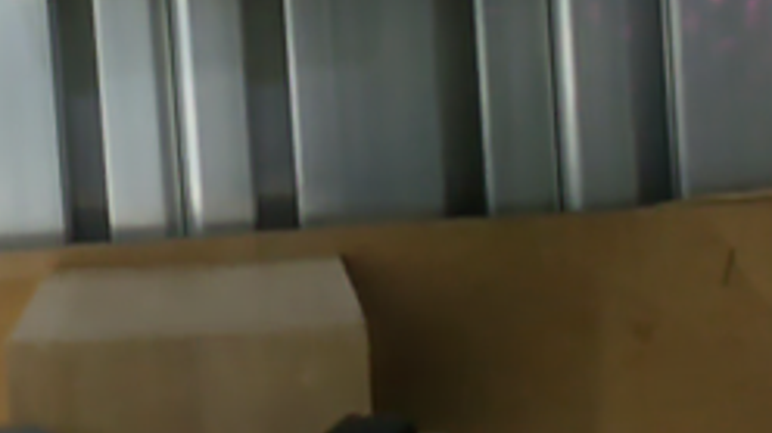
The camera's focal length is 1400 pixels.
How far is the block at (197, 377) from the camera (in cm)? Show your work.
Physical size ~ 5.3 cm
Opposite edges: (11, 389), (369, 367)
Size in pixels = sqrt((369 - 11)**2 + (389 - 367)**2) = 359 px
Distance from the camera = focal length * physical size / size in pixels = 1400 * 5.3 / 359 = 20.7 cm
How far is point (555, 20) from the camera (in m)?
0.290
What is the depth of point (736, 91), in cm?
29.0
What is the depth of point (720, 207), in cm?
28.5
